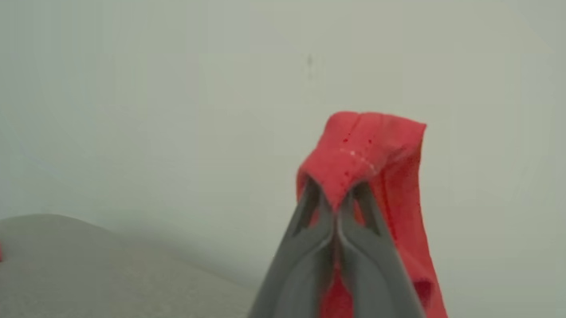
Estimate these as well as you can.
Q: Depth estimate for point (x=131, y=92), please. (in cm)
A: 64.9 centimeters.
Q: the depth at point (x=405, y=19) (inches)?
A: 15.6 inches.
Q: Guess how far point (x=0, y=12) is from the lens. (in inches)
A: 30.5 inches.
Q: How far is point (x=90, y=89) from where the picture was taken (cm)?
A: 70.0 centimeters.
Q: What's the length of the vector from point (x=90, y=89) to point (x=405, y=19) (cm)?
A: 53.4 centimeters.
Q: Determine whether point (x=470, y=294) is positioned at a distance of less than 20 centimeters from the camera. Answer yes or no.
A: No.
